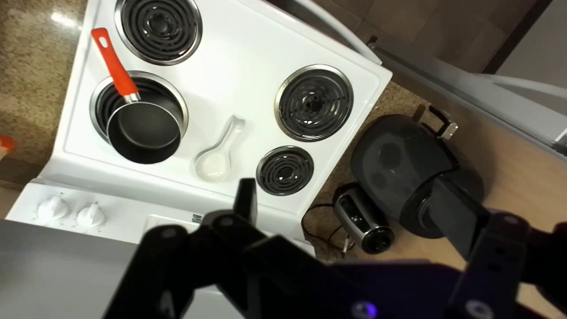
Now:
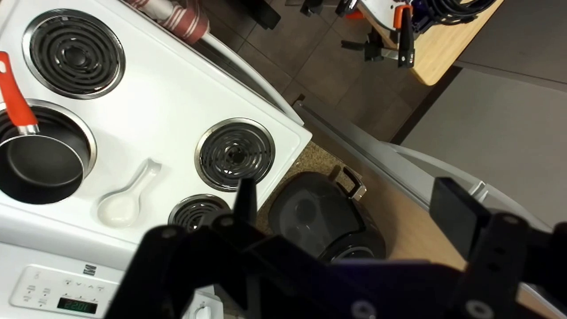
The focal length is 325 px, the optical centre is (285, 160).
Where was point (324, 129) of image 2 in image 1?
[402, 69]
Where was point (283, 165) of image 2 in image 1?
[362, 111]
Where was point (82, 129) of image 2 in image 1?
[173, 93]
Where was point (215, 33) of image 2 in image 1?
out of view
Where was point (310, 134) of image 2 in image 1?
[390, 74]
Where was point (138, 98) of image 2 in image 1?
[217, 57]
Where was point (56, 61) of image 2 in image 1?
[144, 31]
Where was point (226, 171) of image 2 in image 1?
[305, 121]
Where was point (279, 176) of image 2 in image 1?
[359, 122]
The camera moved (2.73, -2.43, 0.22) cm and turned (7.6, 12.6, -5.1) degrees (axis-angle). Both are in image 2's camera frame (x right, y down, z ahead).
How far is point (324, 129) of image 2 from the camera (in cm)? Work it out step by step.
Match in image 1: (402, 69)
Lens distortion: small
Corrected for the turn = (402, 69) rotated by (-7.6, -12.6, 5.1) degrees = (329, 124)
Shift in x = 329 - 324 = 5 px, too small to triangulate
Estimated depth ≈ 166.6 cm
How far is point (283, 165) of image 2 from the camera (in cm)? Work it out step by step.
Match in image 1: (362, 111)
Lens distortion: small
Corrected for the turn = (362, 111) rotated by (-7.6, -12.6, 5.1) degrees = (291, 159)
Shift in x = 291 - 283 = 8 px, too small to triangulate
Estimated depth ≈ 104.6 cm
